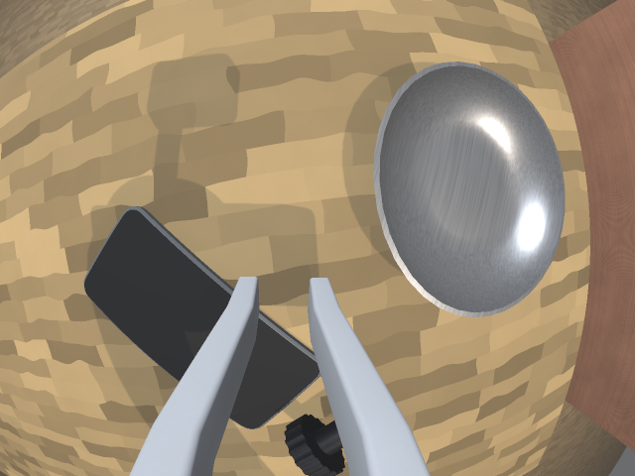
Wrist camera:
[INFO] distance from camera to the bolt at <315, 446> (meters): 0.138
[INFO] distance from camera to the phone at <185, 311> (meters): 0.151
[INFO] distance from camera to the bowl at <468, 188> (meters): 0.167
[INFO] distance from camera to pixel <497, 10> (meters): 0.165
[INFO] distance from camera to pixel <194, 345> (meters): 0.153
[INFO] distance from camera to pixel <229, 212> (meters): 0.157
